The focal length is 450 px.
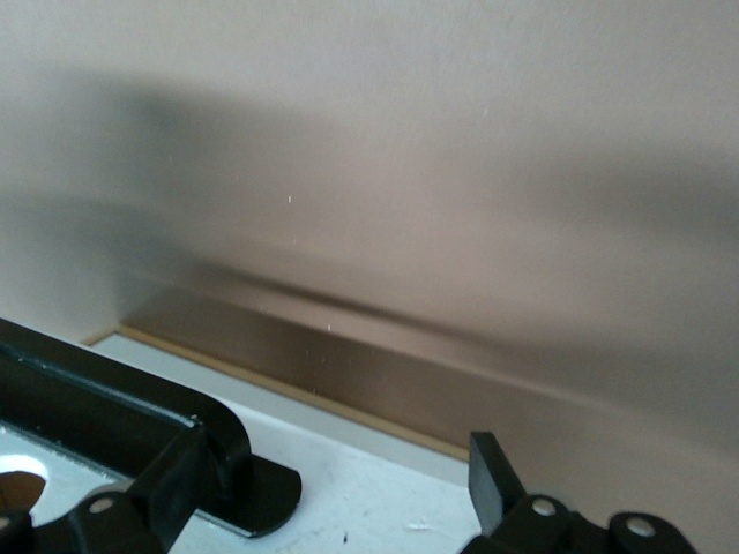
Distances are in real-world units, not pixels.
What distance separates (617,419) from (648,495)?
0.056 metres

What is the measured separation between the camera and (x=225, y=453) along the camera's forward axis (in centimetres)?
20.5

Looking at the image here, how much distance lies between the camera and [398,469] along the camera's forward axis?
27.7 centimetres

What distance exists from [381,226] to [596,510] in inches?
8.82

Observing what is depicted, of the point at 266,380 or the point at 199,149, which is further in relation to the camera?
the point at 266,380

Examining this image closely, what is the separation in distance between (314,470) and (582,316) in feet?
0.588

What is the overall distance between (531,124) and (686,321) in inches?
4.90

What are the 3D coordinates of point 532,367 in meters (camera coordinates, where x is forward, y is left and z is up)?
(0.260, -0.094, -0.052)

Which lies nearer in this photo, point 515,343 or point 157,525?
point 157,525

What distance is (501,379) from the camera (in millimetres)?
270

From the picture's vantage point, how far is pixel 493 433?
28.7 centimetres

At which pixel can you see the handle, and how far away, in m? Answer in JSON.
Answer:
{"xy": [104, 398], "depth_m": 0.216}

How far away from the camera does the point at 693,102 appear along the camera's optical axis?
0.188 meters

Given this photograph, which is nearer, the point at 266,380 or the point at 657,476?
the point at 657,476

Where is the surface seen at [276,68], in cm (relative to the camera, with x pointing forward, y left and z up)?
(25.0, 5.4, 11.9)

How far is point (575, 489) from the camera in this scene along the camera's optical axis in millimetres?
280

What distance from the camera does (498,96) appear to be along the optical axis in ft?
0.703

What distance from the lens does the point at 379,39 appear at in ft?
0.738
